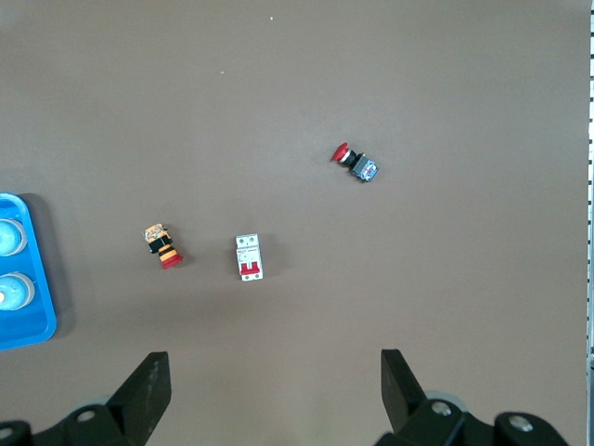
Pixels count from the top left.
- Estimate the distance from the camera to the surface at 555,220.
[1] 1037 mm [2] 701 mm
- [2]
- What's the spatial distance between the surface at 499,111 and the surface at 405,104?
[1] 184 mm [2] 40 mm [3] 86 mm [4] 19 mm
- [1]
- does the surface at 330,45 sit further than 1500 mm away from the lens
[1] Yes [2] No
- [2]
